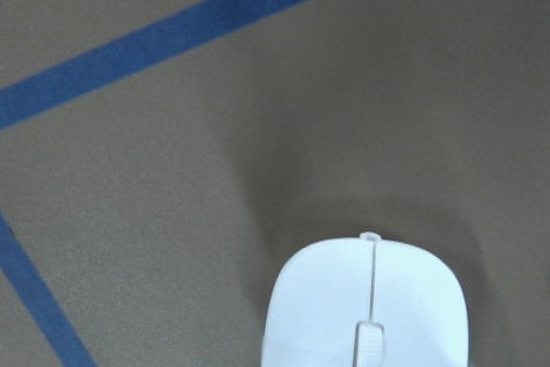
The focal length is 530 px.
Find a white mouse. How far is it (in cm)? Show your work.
Position in the image: (366, 337)
Edges: (266, 329), (468, 329)
Apparent size = 468 - 266 = 202 px
True size ≈ 5.8 cm
Depth = focal length * true size / apparent size = 530 * 5.8 / 202 = 15.2 cm
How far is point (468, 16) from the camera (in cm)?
14.4
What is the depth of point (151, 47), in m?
0.146
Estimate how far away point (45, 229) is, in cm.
16.3
